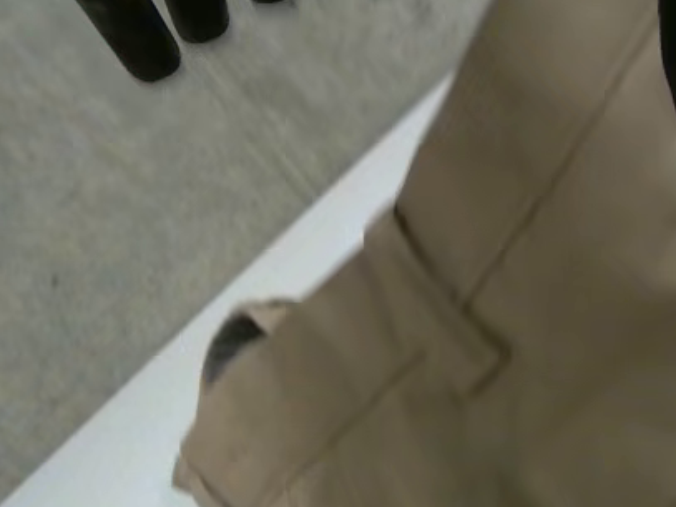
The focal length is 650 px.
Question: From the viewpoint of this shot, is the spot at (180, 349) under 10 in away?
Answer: No

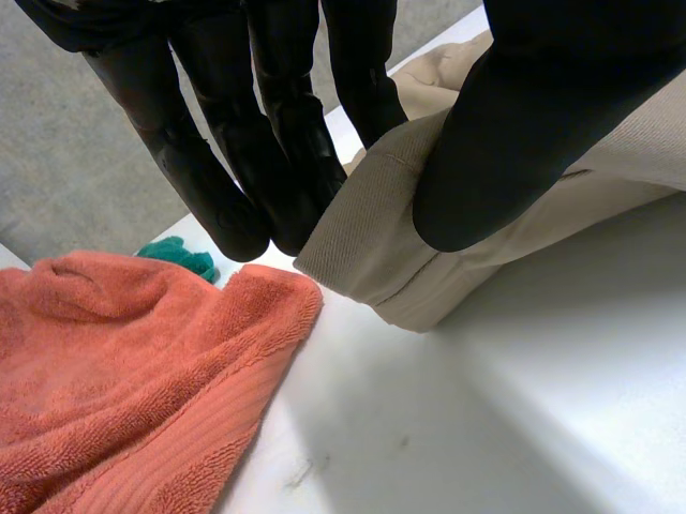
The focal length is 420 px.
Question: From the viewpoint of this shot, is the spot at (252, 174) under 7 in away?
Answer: Yes

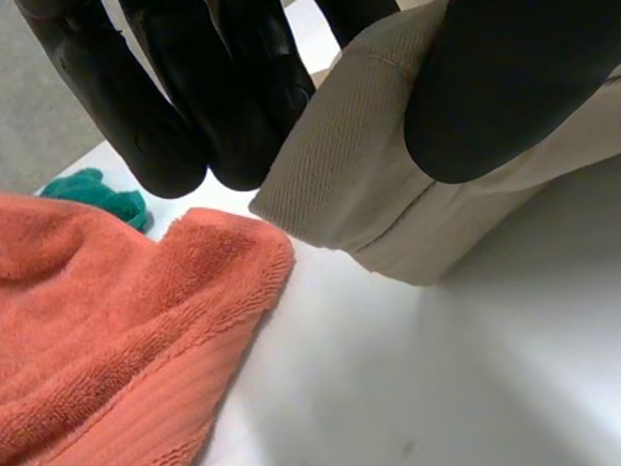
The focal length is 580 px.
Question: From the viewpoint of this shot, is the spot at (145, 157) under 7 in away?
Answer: Yes

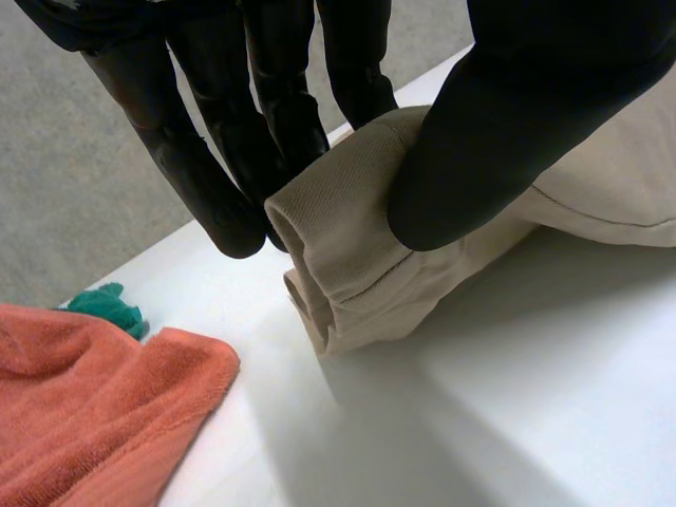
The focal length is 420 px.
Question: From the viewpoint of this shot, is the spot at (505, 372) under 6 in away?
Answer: No

